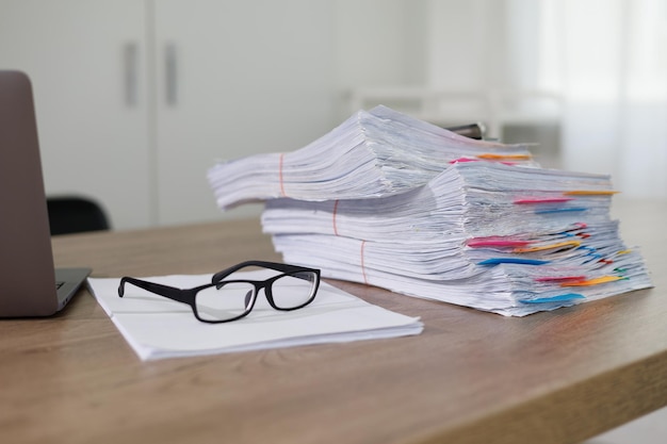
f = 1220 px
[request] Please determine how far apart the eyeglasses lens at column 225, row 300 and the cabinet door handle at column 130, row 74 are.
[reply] 208.1 cm
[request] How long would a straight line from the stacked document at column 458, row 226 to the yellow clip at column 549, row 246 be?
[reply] 9.3 cm
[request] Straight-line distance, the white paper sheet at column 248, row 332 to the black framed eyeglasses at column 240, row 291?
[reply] 15.5 cm
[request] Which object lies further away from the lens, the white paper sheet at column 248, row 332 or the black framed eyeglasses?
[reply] the black framed eyeglasses
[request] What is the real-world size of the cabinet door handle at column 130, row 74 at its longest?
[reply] 16.3 cm
